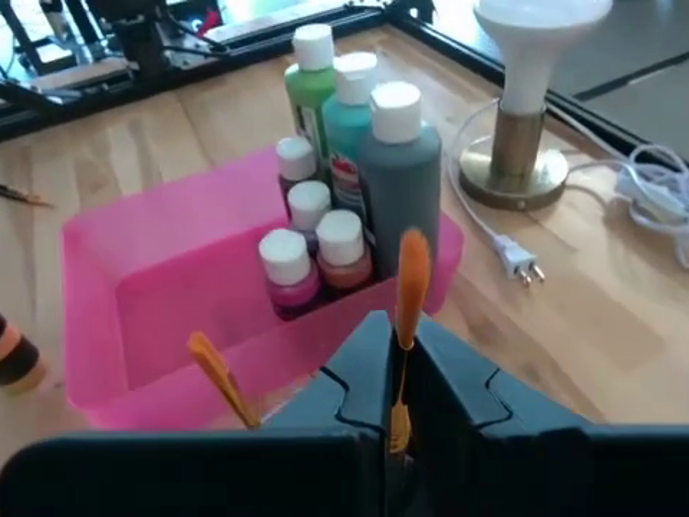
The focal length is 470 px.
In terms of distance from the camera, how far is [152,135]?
1.895 feet

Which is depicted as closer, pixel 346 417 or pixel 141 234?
pixel 346 417

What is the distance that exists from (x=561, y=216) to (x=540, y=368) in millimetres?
156

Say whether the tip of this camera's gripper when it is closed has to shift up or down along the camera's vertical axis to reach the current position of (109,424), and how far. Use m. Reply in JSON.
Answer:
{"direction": "down", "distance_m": 0.074}

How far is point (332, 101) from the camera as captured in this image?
0.295 metres

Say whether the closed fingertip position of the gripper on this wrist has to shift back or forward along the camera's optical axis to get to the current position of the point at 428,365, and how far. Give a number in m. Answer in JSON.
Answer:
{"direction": "back", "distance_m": 0.029}

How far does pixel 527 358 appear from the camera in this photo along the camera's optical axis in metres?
0.310

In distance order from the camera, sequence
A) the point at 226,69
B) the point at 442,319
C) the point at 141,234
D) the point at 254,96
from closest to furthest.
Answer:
1. the point at 442,319
2. the point at 141,234
3. the point at 254,96
4. the point at 226,69

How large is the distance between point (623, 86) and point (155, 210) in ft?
7.894

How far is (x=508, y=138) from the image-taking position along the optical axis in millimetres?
393

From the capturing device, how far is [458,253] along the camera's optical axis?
1.015ft

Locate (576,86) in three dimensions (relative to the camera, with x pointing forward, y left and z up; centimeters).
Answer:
(218.2, -111.4, 82.3)

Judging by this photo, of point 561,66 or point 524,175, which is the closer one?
point 524,175

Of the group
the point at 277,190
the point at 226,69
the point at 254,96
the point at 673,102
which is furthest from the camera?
the point at 673,102

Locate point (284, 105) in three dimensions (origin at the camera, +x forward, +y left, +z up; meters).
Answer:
(0.591, 0.074, 0.193)

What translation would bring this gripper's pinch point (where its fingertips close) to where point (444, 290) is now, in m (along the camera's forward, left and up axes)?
(0.225, -0.057, -0.005)

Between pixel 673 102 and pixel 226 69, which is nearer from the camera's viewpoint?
pixel 226 69

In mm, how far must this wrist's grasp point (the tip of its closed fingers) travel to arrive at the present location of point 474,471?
50

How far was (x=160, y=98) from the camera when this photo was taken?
2.116 ft

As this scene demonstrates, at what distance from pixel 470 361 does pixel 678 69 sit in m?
2.802

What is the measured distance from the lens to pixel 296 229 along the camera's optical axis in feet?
1.002

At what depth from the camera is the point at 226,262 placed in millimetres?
408

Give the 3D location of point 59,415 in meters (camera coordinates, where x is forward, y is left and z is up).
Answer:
(0.324, 0.194, -0.107)

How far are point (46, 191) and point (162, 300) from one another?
24.4 cm

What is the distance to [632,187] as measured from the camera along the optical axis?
377 millimetres

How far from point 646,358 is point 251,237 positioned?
0.322 meters

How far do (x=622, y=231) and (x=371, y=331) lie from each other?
0.365 metres
